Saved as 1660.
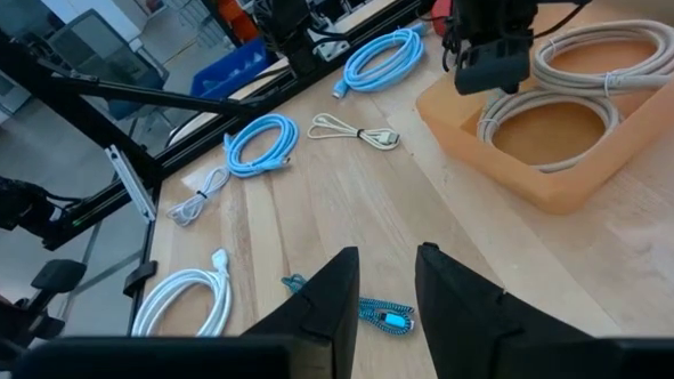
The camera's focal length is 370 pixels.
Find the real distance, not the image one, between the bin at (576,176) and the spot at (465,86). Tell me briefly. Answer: About 11.2 cm, straight-line.
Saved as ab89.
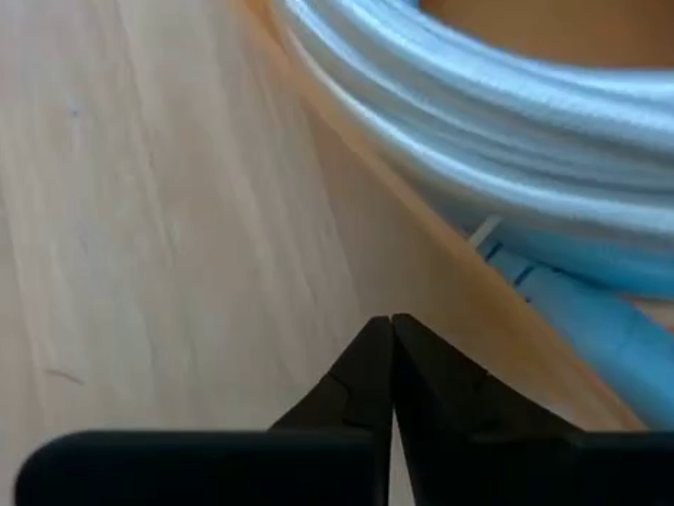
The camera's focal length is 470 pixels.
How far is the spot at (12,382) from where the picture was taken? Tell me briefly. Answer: Around 11.3 cm.
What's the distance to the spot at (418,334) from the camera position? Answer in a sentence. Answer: It's roughly 9.2 cm from the lens.
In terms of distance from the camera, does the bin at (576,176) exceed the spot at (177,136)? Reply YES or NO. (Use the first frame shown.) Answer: NO
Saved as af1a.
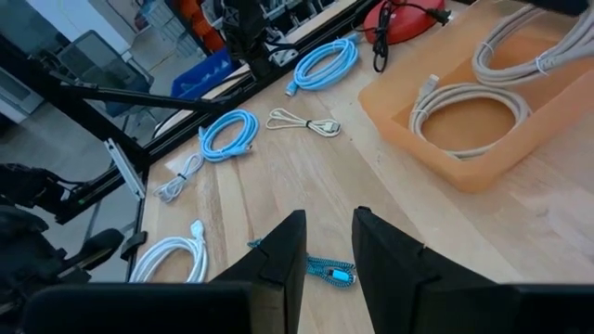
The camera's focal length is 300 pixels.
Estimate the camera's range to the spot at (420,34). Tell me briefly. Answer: Depth: 53.1 cm.
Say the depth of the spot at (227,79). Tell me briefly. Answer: Roughly 79.9 cm.
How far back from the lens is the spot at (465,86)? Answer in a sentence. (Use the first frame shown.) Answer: The spot at (465,86) sits about 29.9 cm away.
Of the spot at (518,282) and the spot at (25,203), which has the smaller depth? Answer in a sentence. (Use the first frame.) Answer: I'd say the spot at (518,282).
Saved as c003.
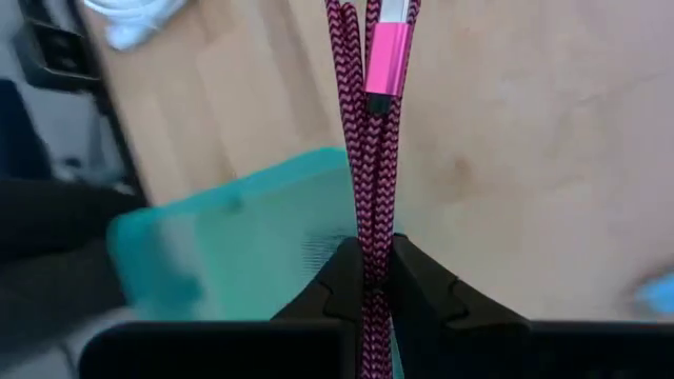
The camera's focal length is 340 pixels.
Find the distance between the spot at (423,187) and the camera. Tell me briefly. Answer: Estimated at 23.0 cm.
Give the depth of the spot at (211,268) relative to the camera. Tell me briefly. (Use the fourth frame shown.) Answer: Roughly 29.2 cm.
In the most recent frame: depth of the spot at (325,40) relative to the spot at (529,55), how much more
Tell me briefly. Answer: Close to 3.7 cm.
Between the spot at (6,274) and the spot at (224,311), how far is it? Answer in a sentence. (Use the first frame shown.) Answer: My estimate is 362.9 cm.
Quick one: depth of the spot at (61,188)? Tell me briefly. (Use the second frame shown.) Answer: Around 12.0 cm.
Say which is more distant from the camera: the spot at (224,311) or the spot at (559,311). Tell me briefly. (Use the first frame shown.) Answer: The spot at (224,311).
